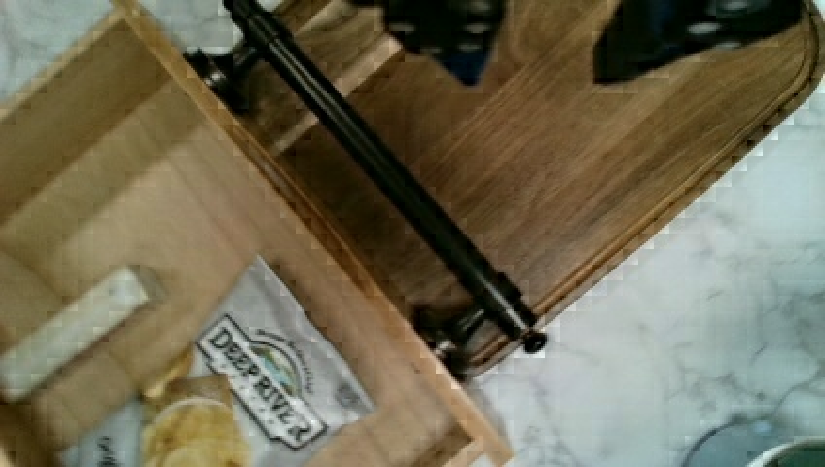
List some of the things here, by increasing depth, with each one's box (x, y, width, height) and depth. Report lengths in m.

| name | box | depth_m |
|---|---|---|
| chip bag | [62, 259, 312, 208] | 0.387 |
| white rectangular block | [0, 267, 163, 136] | 0.402 |
| wooden tray | [245, 0, 578, 323] | 0.431 |
| wooden drawer | [0, 0, 512, 467] | 0.446 |

